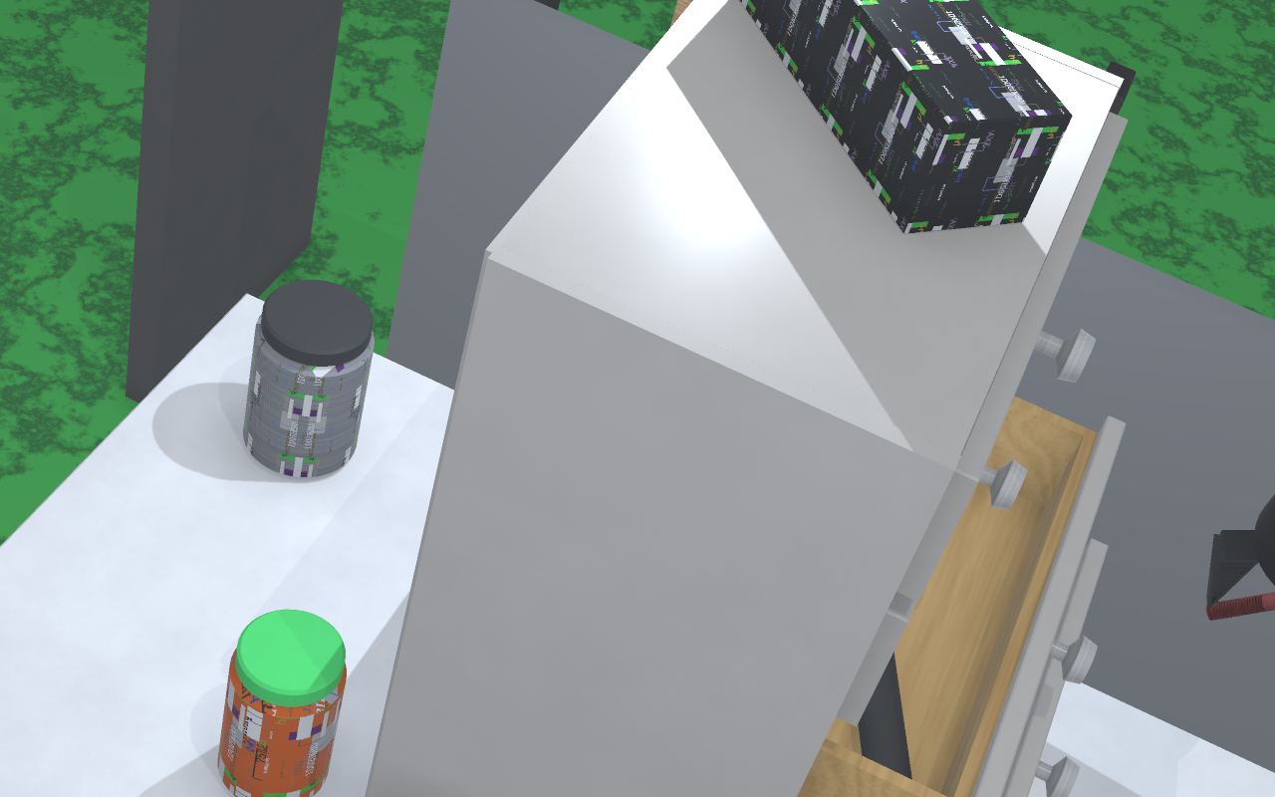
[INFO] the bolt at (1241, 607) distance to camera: 1.282 meters
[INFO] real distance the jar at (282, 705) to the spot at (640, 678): 0.258 meters
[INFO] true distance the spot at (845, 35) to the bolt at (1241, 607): 0.545 meters
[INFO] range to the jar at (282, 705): 1.119 meters
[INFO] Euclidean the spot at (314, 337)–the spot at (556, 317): 0.500 meters
